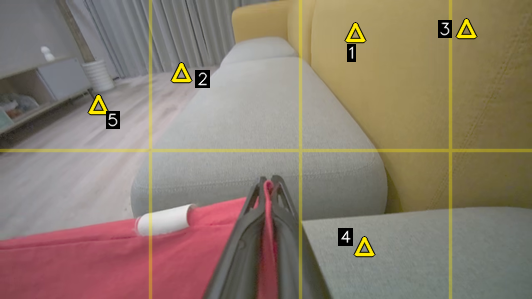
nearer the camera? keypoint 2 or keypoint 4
Keypoint 4.
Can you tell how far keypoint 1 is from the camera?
23.0in.
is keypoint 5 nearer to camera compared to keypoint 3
Nope.
